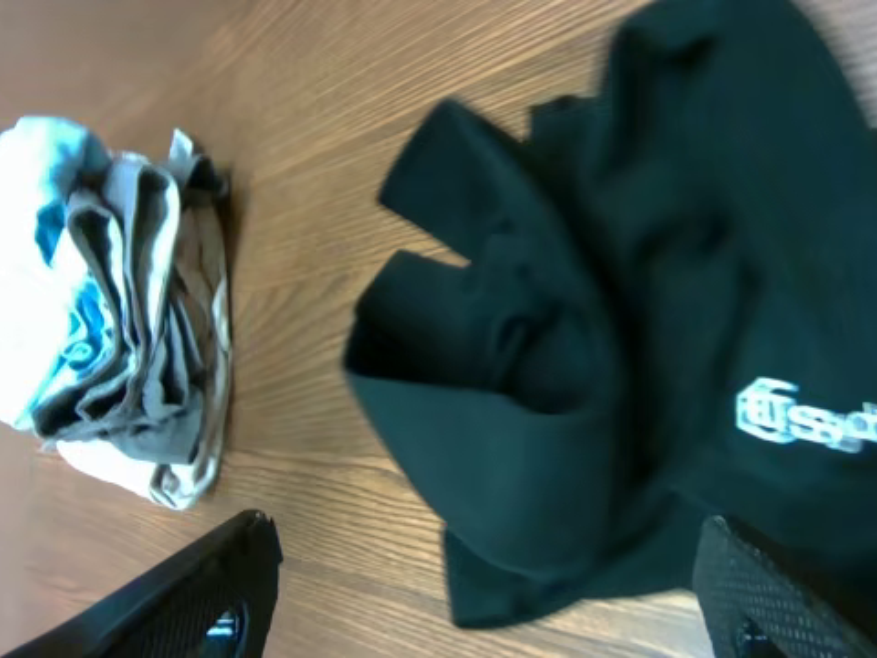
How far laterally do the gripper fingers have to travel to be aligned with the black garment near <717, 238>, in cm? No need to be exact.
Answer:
8 cm right
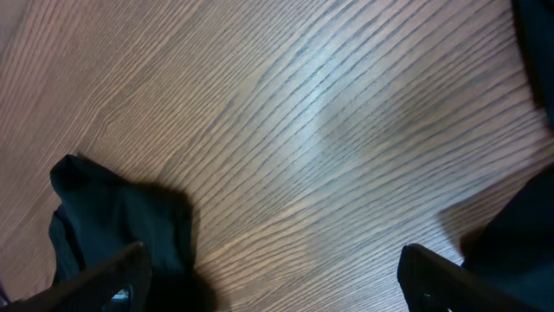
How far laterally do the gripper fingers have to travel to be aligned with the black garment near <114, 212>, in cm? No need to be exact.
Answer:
20 cm left
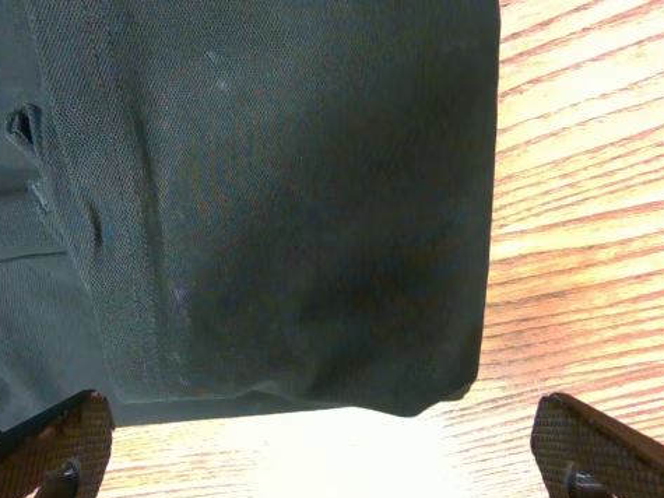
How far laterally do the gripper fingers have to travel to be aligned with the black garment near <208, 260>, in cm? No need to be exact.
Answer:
4 cm left
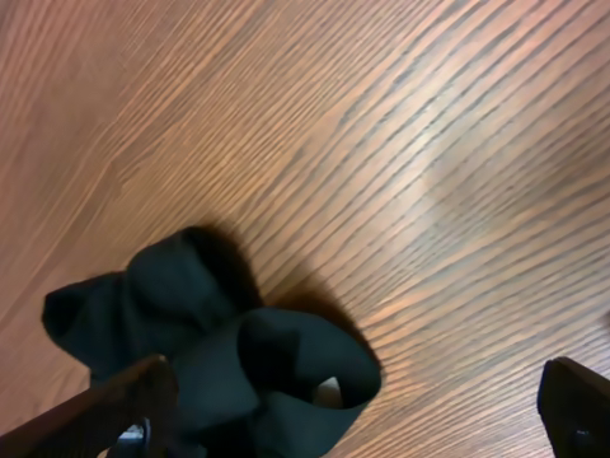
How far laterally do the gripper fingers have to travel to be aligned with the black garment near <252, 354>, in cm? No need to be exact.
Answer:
8 cm left
